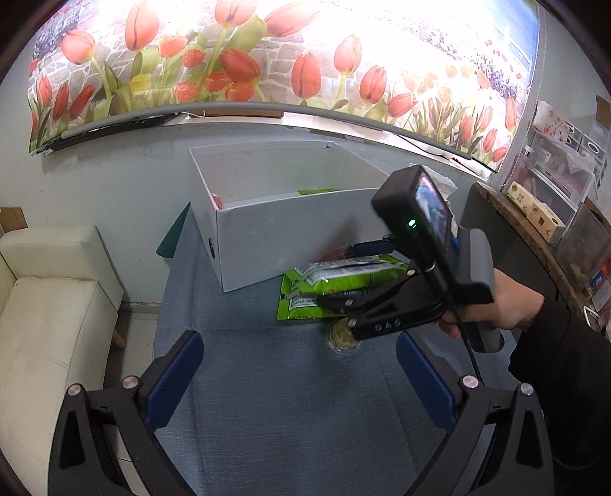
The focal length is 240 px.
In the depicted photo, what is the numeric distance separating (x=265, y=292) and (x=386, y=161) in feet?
1.586

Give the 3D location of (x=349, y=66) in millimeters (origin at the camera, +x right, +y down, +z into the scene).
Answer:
(96, -396, 339)

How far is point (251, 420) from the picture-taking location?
0.183 meters

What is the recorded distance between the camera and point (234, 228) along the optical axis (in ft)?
0.722

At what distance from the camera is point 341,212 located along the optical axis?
0.951 feet

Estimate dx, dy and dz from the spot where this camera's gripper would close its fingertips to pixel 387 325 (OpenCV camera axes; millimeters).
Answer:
(69, 15, 45)

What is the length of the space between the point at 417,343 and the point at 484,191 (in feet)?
2.622

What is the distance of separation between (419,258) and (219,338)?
0.211 meters

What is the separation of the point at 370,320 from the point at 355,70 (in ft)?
1.546

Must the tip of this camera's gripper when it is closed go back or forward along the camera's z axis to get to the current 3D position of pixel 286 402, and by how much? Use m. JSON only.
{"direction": "forward", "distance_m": 0.072}

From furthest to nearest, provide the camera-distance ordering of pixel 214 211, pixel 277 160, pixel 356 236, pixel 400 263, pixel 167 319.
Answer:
1. pixel 277 160
2. pixel 356 236
3. pixel 400 263
4. pixel 167 319
5. pixel 214 211

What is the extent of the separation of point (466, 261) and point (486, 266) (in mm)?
18

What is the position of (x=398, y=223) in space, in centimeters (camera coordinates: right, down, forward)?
(6.5, -2.7, 14.8)

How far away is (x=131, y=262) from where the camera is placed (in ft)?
2.083

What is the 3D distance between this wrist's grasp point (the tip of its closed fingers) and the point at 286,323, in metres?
0.142

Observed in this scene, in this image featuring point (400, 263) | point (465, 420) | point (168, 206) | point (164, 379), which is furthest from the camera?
point (168, 206)

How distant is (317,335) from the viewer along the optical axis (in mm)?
263

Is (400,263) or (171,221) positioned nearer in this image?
(400,263)

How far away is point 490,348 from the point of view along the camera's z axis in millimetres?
177

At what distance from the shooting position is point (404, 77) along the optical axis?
35.8cm

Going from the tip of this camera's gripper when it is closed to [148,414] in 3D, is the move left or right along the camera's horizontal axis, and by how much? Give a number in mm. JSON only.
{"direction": "left", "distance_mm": 52}

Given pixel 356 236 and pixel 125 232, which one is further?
pixel 125 232

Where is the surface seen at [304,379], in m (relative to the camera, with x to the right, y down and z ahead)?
(0.003, 0.120, 0.223)

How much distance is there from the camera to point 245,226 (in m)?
0.226

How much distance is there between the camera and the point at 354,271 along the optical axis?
264mm

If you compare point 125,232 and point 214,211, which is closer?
point 214,211

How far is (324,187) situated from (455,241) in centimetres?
37.2
